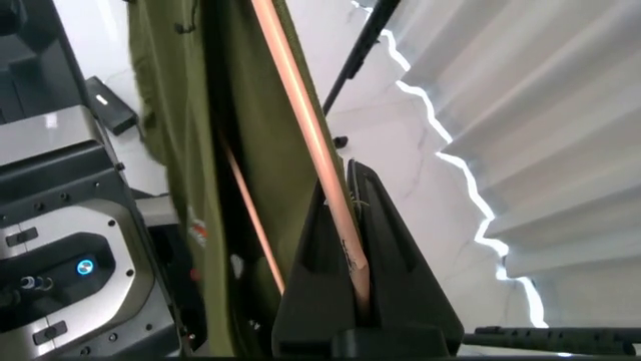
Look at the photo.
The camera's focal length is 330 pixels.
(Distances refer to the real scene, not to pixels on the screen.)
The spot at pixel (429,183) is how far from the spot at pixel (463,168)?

0.20 meters.

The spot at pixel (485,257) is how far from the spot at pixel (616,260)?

0.42 meters.

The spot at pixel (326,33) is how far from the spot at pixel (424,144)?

0.71 meters.

